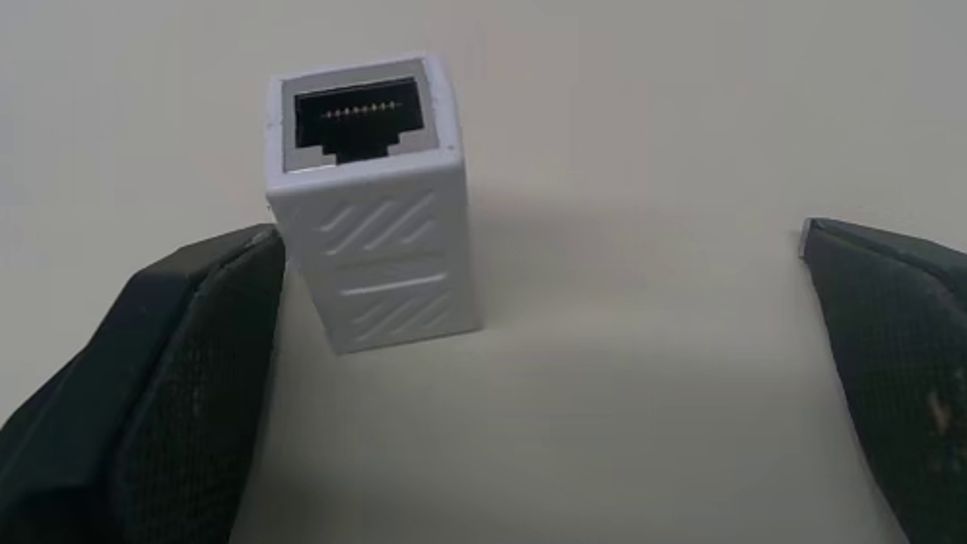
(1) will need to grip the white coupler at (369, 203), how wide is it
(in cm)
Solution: 2.1 centimetres.
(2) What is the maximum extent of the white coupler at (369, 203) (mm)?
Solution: 37 millimetres.
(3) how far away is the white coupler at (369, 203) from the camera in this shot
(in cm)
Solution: 8.4 centimetres.
